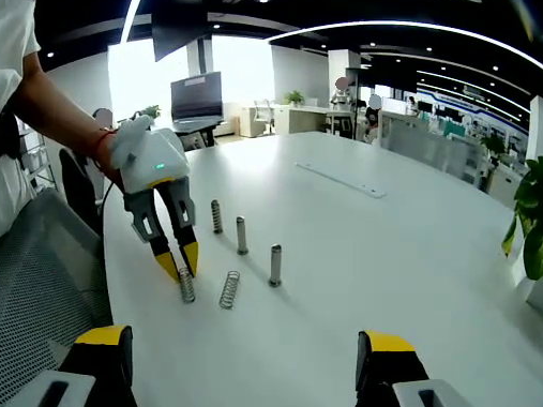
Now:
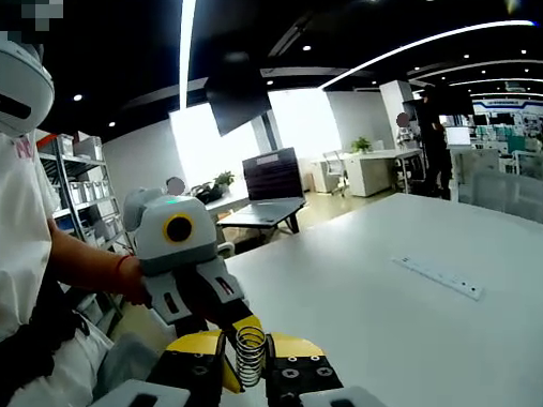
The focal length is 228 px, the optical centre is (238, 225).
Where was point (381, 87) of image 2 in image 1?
[330, 52]
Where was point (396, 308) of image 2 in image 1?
[297, 191]
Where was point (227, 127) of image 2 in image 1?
[164, 52]
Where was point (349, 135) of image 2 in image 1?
[285, 89]
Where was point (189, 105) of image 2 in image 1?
[130, 39]
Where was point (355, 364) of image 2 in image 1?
[256, 221]
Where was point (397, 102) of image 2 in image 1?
[342, 68]
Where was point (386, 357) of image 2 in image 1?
[286, 218]
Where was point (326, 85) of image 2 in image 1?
[273, 38]
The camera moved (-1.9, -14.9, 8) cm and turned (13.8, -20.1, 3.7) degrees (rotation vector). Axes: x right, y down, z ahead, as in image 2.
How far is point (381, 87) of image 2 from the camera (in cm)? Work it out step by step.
In image 1: (330, 52)
Lens distortion: too large to triangulate
Estimated depth: about 423.1 cm
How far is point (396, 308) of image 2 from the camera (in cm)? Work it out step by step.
In image 1: (297, 191)
Lens distortion: too large to triangulate
Estimated depth: about 36.3 cm
